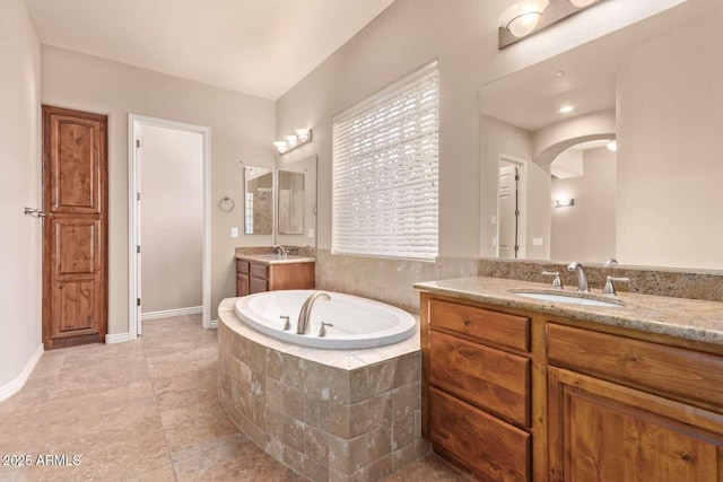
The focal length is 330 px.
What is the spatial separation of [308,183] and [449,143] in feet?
6.13

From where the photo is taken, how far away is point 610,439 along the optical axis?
1.01 m

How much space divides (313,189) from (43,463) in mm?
2714

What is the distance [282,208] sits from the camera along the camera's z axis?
4.07m

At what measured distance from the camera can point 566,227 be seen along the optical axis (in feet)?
5.30

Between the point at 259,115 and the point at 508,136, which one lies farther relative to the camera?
the point at 259,115

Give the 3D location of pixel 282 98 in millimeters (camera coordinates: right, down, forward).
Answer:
(-979, -1776, 4148)

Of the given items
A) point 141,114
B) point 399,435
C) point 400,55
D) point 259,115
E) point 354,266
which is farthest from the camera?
point 259,115

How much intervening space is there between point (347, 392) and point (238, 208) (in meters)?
3.23

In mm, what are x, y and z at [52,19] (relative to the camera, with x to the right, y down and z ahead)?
(-2519, -1805, 2711)

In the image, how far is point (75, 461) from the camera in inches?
62.1

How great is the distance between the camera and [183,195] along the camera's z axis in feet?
14.9

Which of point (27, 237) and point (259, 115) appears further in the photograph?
point (259, 115)

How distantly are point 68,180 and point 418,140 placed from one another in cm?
329

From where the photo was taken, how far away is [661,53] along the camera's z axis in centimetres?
130

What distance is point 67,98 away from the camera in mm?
3139

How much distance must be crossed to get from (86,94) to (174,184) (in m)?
1.42

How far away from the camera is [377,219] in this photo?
2754 mm

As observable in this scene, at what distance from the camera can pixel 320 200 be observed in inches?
135

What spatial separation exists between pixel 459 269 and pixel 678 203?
41.0 inches

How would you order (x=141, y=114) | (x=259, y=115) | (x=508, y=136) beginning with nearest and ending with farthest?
(x=508, y=136), (x=141, y=114), (x=259, y=115)

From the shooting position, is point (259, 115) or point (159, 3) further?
point (259, 115)

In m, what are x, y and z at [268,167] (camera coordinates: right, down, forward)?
(-1.20, -0.94, 4.28)
